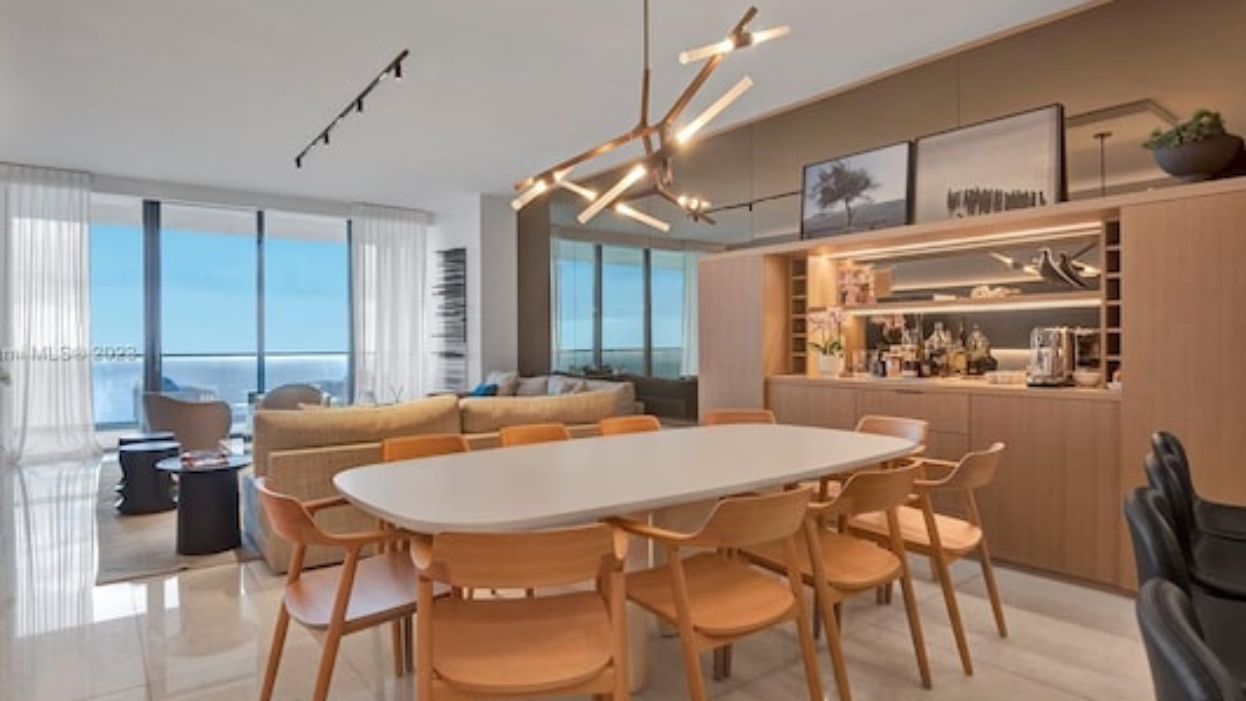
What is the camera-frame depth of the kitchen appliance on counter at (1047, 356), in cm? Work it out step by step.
Edge pixels: (1050, 326), (1050, 386)
True size across the line of sight ≈ 32.2 cm
Size in pixels = 386 - 326 = 60 px
Focal length ≈ 690 px
Distance from the camera = focal length · true size / size in pixels = 690 · 32.2 / 60 = 370.3 cm
